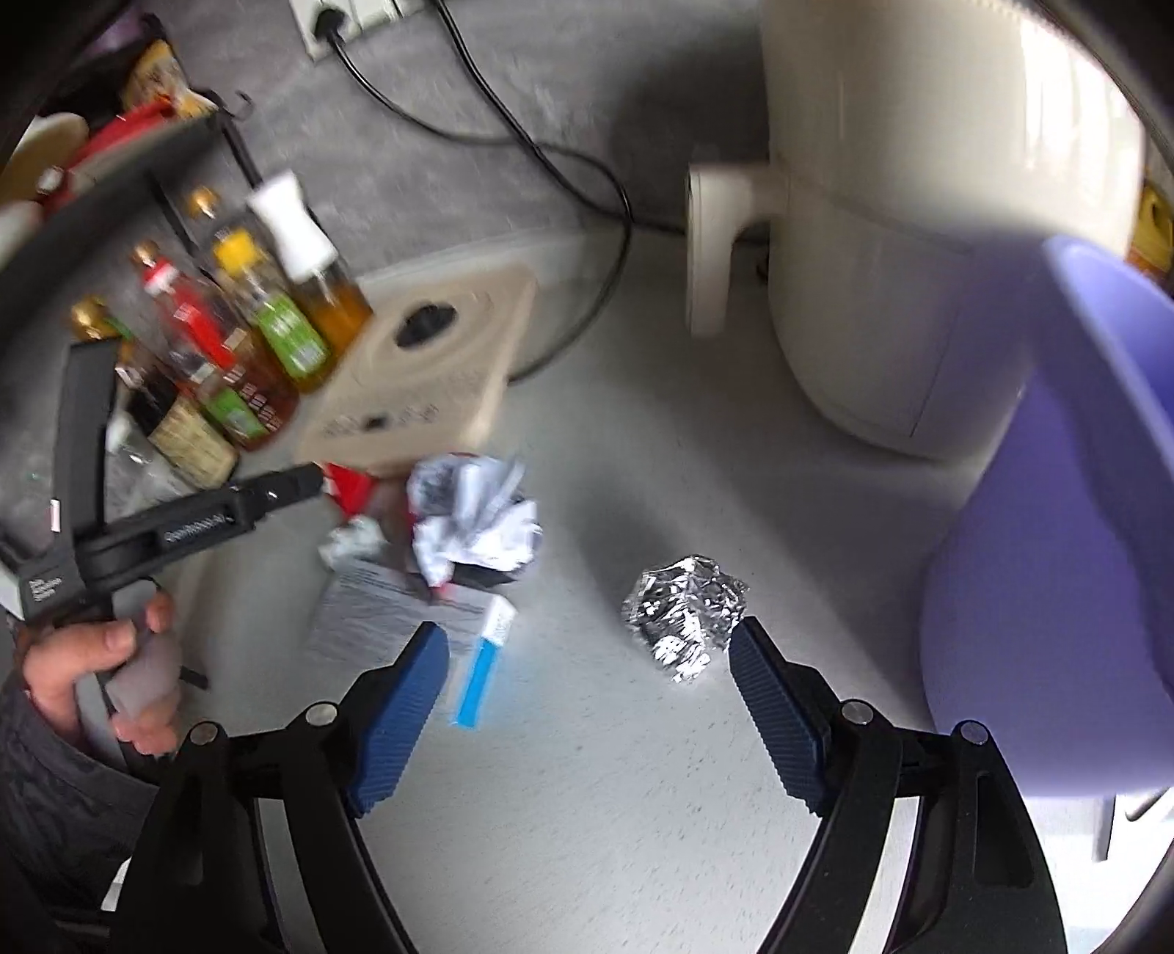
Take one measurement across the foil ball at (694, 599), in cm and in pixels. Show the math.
Actual span ≈ 4.2 cm
Edge pixels: (646, 647), (723, 571)
Span in the image = √((723 − 646)² + (647 − 571)²) = 108 px
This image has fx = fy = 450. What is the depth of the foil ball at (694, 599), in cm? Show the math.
Distance = focal length × actual span ÷ span in the image = 450 × 4.2 ÷ 108 = 17.5 cm
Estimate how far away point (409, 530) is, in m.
0.257
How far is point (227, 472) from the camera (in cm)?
33.8
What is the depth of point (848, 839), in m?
0.038
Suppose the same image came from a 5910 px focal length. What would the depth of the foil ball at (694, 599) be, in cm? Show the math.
Distance = focal length × actual span ÷ span in the image = 5910 × 4.2 ÷ 108 = 229.8 cm
